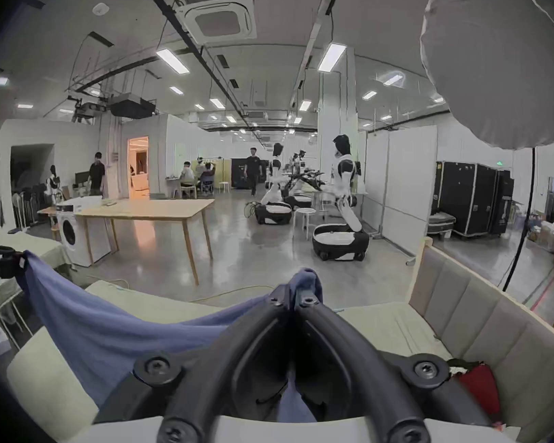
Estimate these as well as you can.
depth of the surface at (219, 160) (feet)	21.6
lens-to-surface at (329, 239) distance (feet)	7.4
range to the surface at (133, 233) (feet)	10.2
